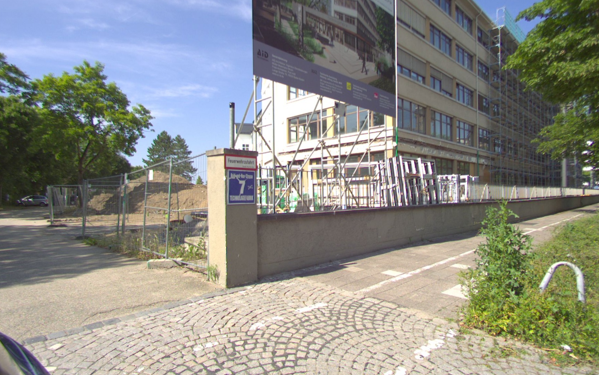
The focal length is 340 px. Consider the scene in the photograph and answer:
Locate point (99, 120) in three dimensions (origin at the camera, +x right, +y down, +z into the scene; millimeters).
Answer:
(-15711, -5093, 27090)

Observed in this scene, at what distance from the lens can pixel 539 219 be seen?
1814cm

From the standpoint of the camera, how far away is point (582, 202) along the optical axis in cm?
3195

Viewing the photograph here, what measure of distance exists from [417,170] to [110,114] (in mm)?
23493

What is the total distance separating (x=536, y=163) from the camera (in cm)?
5215

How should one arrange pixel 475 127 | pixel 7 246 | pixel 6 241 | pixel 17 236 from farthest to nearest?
pixel 475 127, pixel 17 236, pixel 6 241, pixel 7 246

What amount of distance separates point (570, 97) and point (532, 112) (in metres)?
49.0

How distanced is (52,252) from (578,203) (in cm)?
3714

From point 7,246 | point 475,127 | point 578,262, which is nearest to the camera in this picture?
point 578,262

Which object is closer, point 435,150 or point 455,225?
point 455,225

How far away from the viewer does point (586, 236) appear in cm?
635

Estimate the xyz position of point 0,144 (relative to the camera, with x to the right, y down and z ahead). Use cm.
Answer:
(-2744, -379, 3157)

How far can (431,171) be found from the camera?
13059mm

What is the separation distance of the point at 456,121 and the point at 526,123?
26357 millimetres

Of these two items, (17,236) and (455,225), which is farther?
(17,236)

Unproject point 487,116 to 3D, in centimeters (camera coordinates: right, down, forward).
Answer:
(2236, -818, 4094)

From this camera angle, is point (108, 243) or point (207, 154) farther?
point (108, 243)

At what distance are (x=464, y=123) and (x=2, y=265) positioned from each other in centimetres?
3841

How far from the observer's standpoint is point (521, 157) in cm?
5228

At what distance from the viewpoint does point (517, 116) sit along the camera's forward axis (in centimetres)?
4796

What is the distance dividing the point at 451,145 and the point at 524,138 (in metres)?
28.5

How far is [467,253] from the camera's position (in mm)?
7755

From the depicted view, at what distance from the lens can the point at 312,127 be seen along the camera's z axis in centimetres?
3792
